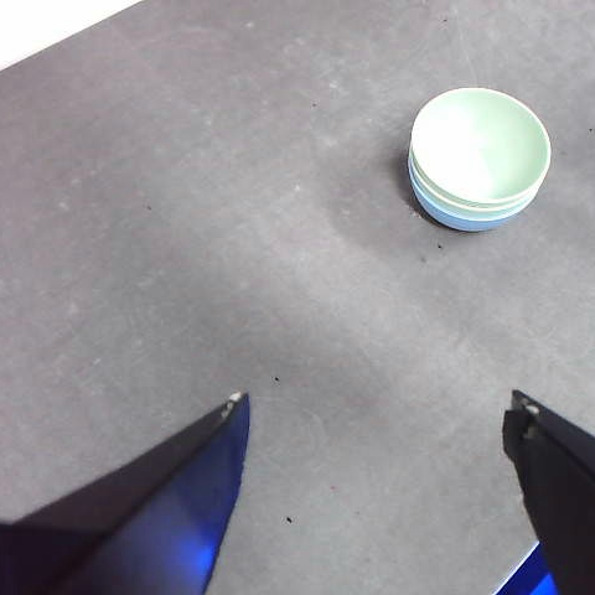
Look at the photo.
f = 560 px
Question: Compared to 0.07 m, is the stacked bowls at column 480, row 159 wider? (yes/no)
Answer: yes

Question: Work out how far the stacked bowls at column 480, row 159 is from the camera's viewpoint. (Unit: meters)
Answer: Estimated at 0.638 m.

